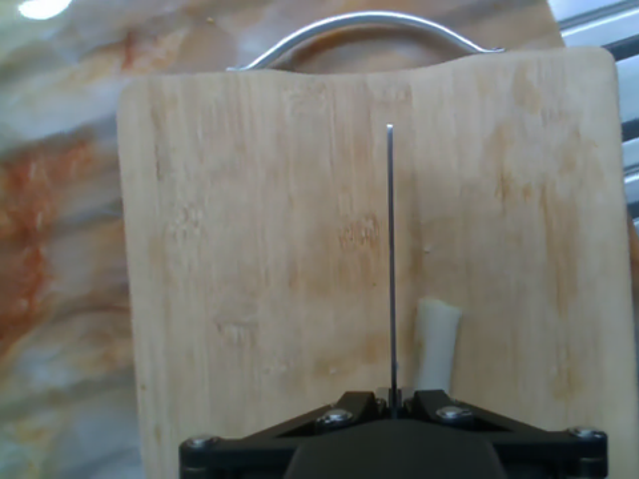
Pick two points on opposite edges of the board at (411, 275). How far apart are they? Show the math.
Physical size ≈ 23.4 cm
Edges: (130, 294), (627, 261)
Size in the image = sqrt((627 - 130)^2 + (294 - 261)^2) = 498 px
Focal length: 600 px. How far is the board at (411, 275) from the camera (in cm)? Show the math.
Distance = focal length * physical size / size in the image = 600 * 23.4 / 498 = 28.2 cm
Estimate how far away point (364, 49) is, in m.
0.297
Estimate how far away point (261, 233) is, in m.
0.282
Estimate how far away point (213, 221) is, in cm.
28.1
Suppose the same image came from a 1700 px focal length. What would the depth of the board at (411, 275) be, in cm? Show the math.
Distance = focal length * physical size / size in the image = 1700 * 23.4 / 498 = 79.9 cm
